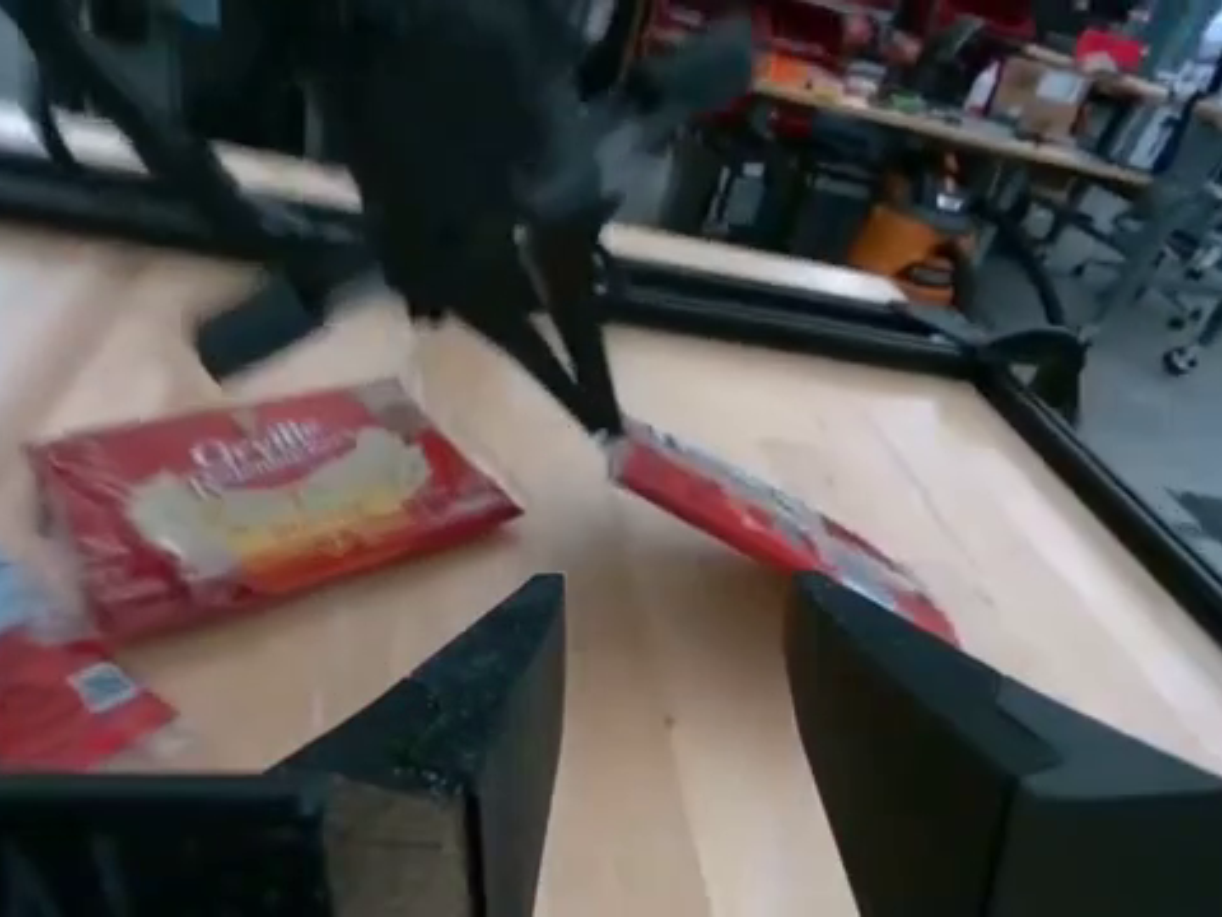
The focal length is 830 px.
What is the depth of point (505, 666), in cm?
7.7
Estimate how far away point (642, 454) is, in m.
0.279
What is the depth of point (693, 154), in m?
2.746
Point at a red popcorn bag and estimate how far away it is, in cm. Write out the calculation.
Pixel: (222, 508)
Endpoints: (72, 546), (451, 445)
Size in the image = √((451 - 72)² + (546 - 445)²) = 392 px
True size ≈ 14.2 cm
Depth = focal length · true size / size in the image = 830 · 14.2 / 392 = 30.1 cm
